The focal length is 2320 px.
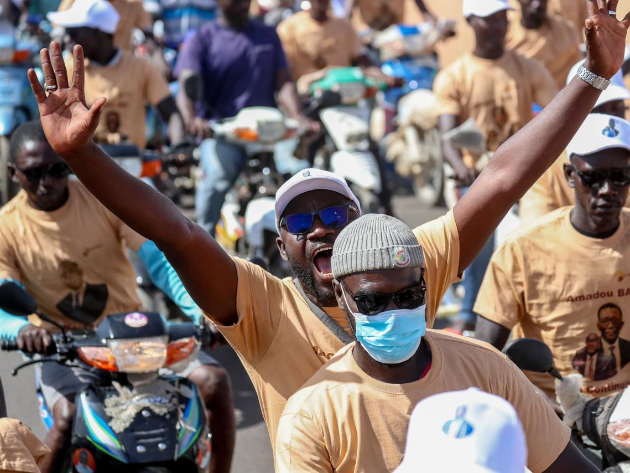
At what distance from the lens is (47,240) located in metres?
11.0

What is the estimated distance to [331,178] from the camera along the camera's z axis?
7.86 meters

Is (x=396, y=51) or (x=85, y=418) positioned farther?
(x=396, y=51)

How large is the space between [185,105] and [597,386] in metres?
8.53

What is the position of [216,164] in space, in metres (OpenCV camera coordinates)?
(-0.74, -0.54, 17.42)

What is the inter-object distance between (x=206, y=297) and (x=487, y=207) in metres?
1.12

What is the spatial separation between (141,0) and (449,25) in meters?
4.11

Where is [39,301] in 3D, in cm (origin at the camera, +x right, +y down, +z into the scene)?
(-131, 31, 1102)

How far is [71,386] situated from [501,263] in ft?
6.52

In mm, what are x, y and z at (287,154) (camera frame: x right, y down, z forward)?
(-222, -656, 18642)

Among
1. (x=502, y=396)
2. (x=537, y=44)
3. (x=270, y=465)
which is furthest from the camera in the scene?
(x=537, y=44)

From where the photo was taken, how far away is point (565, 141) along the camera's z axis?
7442 millimetres

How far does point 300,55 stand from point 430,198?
3.26 meters

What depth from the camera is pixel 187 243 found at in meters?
6.81

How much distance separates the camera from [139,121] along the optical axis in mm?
16927

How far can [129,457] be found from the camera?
9.07 m

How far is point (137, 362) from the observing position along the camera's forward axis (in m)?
9.31

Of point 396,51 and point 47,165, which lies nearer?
point 47,165

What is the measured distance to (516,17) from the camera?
19.7m

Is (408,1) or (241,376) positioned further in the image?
(408,1)

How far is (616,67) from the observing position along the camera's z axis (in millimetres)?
7344

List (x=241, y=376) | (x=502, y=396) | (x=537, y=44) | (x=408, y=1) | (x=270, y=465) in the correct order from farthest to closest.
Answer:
(x=408, y=1)
(x=537, y=44)
(x=241, y=376)
(x=270, y=465)
(x=502, y=396)

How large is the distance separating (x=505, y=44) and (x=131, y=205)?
12229 millimetres
